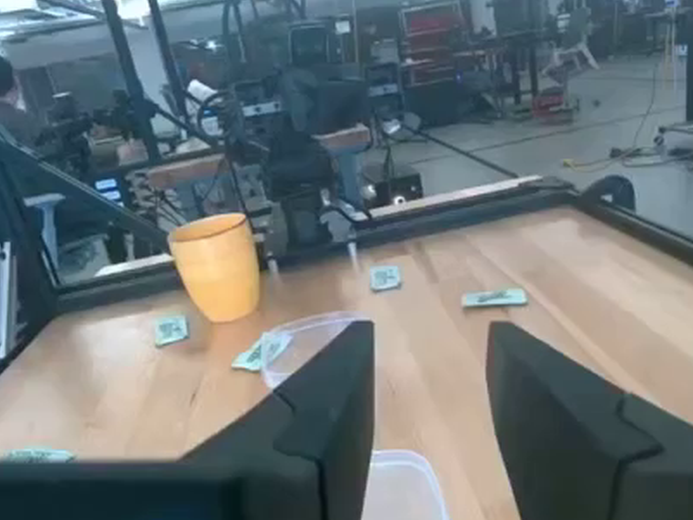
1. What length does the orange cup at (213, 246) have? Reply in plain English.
119 millimeters.
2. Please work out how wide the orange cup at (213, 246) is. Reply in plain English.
It's about 79 millimeters across.
